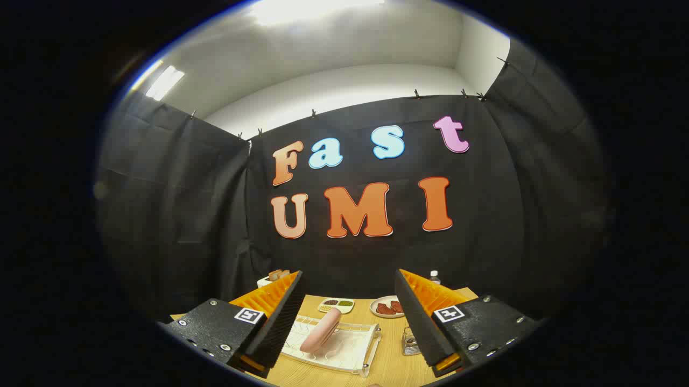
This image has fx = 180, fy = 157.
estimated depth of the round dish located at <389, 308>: 58 centimeters
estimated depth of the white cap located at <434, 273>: 56 centimeters
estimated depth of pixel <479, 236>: 67 centimeters
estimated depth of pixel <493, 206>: 67 centimeters
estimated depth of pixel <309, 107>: 139 centimeters
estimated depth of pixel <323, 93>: 142 centimeters
